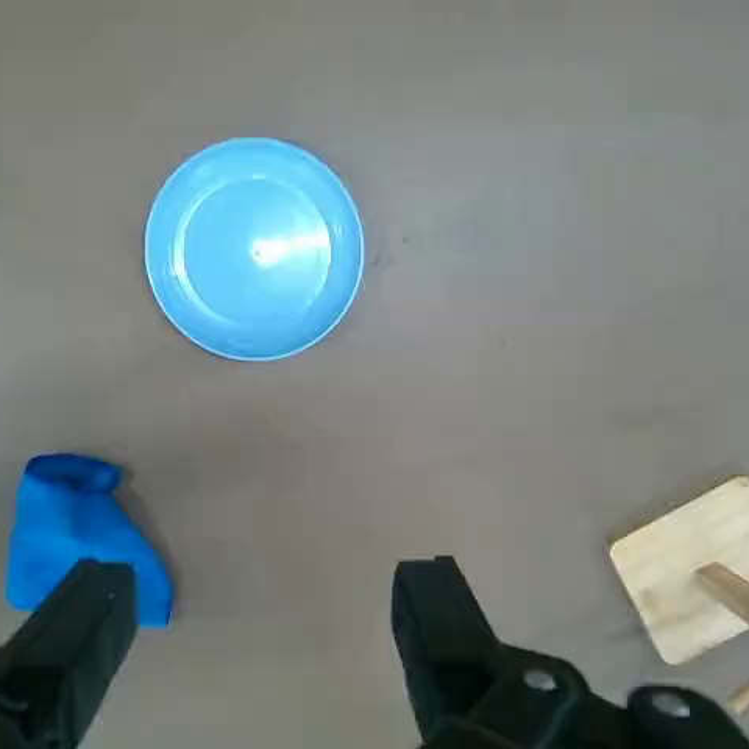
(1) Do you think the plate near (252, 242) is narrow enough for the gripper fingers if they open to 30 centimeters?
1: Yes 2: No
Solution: 1
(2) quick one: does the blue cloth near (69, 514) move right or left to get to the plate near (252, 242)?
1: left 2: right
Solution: 2
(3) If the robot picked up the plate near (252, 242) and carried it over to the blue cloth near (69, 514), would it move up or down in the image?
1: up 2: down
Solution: 2
